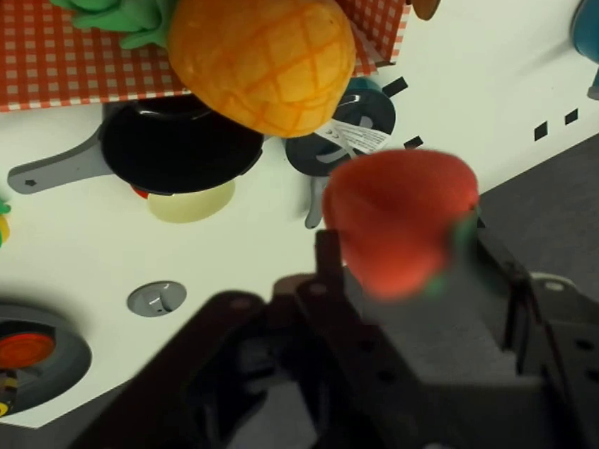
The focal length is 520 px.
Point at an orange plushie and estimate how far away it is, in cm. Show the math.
Position in the image: (261, 37)
Endpoints: (175, 12), (347, 83)
Size in pixels = √((347 - 175)² + (83 - 12)²) = 186 px
Real size ≈ 9.4 cm
Distance = focal length · real size / size in pixels = 520 · 9.4 / 186 = 26.3 cm
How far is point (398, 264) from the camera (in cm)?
16.3
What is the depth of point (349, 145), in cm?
31.5
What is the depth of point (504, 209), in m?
1.093
